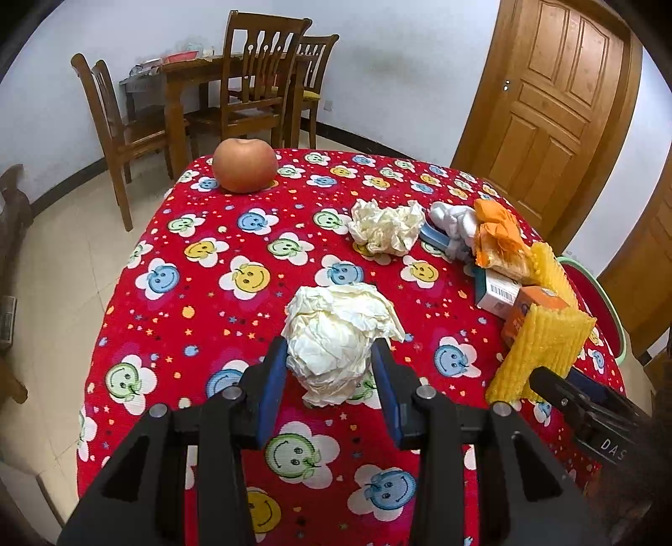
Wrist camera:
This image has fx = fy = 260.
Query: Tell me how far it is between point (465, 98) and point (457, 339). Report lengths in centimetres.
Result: The distance is about 169.1 centimetres.
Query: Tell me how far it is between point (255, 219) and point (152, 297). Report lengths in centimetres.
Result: The distance is about 12.4 centimetres.
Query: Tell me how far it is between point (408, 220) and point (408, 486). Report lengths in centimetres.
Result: The distance is about 18.8 centimetres.
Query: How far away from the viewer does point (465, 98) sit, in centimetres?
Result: The depth is 116.4 centimetres.
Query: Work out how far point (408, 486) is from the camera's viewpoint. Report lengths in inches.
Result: It's about 4.1 inches away.
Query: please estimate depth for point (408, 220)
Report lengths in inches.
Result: About 7.8 inches from the camera.
